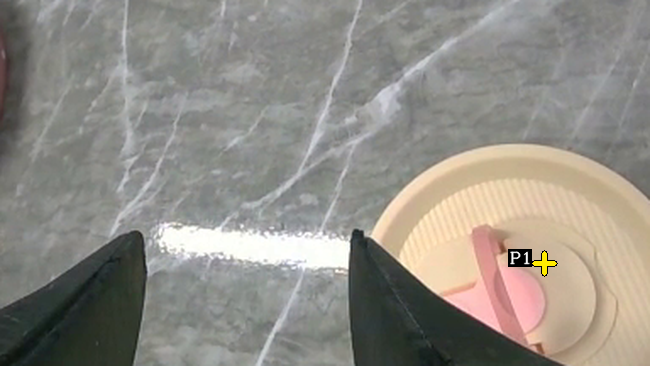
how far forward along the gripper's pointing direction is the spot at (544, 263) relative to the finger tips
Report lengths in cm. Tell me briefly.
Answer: Estimated 4.4 cm.
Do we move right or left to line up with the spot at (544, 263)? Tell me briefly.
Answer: From what I can see, right.
